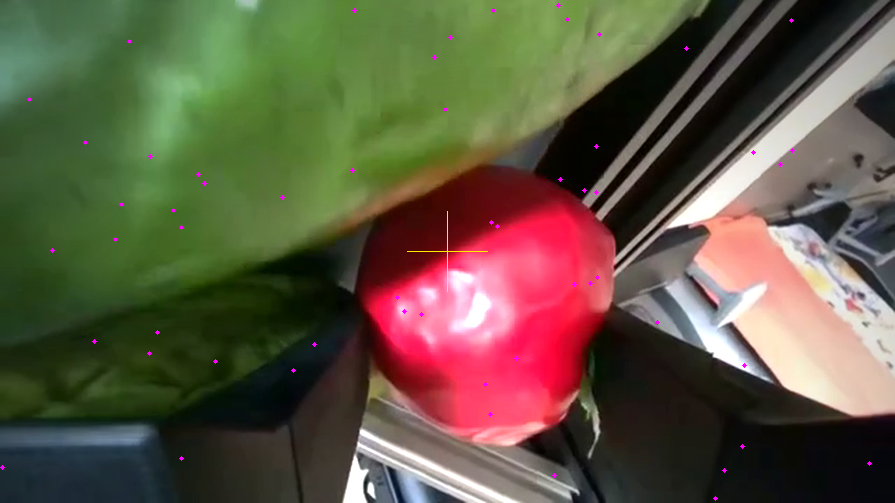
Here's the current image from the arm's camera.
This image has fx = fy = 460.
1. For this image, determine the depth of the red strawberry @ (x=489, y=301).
~8.6 cm.
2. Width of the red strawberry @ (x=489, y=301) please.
~5.1 cm.
